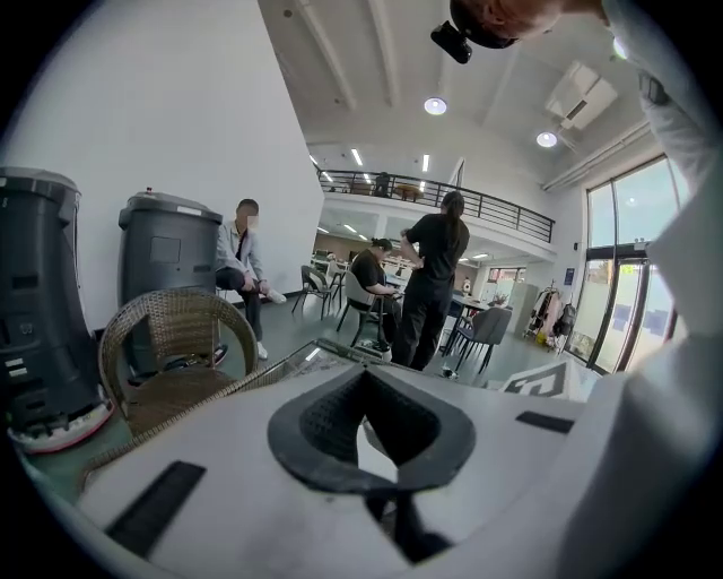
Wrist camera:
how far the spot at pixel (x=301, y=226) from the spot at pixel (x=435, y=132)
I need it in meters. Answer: 5.334 meters
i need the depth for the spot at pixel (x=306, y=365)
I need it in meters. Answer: 0.376 meters
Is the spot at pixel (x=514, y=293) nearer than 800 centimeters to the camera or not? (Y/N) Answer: Y
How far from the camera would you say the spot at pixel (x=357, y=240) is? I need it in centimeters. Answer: 798.2 centimeters
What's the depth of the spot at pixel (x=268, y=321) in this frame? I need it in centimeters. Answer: 179.9 centimeters
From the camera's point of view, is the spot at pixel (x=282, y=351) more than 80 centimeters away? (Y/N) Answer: Y
